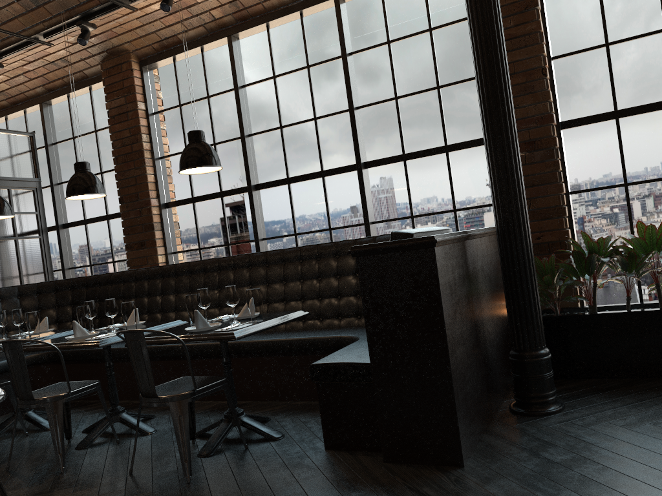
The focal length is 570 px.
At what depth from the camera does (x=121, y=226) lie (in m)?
6.77

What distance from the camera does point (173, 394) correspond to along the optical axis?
10.5 feet

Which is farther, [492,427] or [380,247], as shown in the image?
[492,427]

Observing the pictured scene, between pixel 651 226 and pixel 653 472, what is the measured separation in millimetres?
1873

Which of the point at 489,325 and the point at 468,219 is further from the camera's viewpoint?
the point at 468,219

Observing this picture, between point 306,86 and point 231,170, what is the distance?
1.19 meters

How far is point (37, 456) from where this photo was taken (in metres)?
3.95

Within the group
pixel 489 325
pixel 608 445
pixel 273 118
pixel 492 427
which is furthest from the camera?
pixel 273 118

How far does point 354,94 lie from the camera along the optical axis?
5297 millimetres

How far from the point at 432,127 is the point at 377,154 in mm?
556

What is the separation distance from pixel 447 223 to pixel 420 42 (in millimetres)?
1599

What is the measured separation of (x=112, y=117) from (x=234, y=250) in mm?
2127

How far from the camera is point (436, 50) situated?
4951 millimetres

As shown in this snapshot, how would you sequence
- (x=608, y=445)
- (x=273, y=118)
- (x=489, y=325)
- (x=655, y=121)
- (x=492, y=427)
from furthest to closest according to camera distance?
1. (x=273, y=118)
2. (x=655, y=121)
3. (x=489, y=325)
4. (x=492, y=427)
5. (x=608, y=445)

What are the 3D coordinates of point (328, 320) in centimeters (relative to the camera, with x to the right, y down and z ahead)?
(-2, 61, 482)

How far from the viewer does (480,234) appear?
3640 millimetres

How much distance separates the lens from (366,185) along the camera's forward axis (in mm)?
5302

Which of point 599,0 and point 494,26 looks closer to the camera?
point 494,26

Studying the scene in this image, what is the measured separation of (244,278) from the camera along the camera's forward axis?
5.28 m

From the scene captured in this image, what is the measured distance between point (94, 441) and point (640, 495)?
3421 mm

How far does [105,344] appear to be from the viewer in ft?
12.4

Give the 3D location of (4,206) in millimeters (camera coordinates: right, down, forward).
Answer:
(-2699, -340, 4744)

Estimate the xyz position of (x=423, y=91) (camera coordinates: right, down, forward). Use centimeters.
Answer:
(81, -137, 501)
